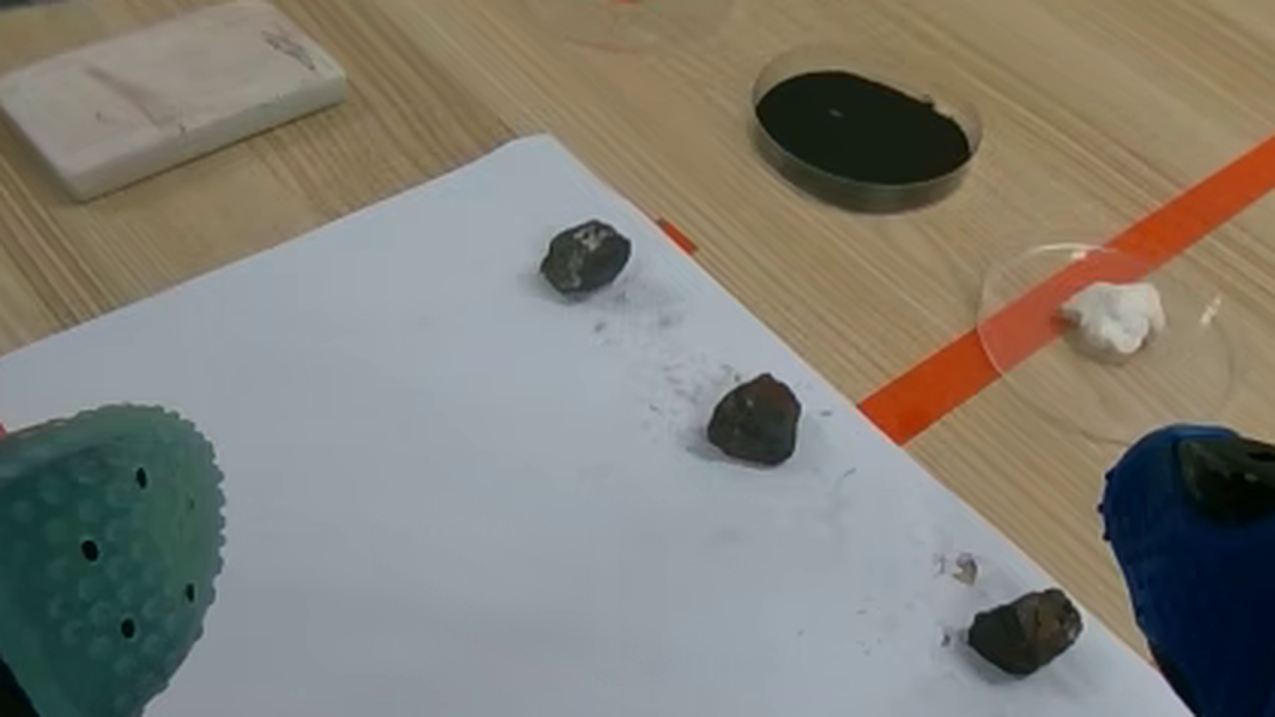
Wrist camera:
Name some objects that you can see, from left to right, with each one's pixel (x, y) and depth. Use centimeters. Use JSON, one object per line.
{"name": "dark rock", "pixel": [587, 256], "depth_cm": 37.5}
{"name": "dark rock", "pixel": [757, 420], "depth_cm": 34.9}
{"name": "petri dish with black powder", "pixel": [851, 129], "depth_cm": 46.1}
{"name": "dark rock", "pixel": [1033, 630], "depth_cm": 31.2}
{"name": "white powder clump", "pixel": [1106, 320], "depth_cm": 39.9}

